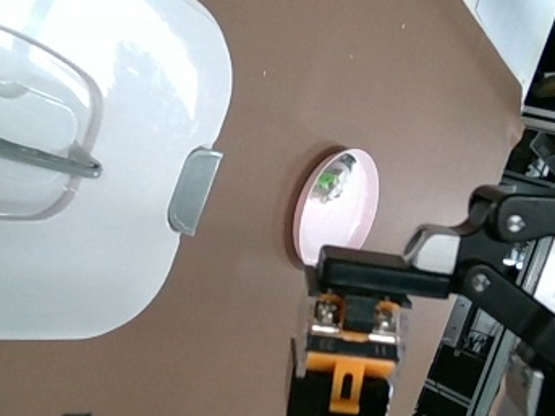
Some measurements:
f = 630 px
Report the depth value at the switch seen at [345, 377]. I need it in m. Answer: 0.176 metres.
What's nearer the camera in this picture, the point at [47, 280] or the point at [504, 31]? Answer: The point at [47, 280].
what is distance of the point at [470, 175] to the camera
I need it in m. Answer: 1.191 metres.
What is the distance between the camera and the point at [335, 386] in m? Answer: 0.171 metres.
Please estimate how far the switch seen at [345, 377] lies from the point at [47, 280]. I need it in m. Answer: 0.250 metres.
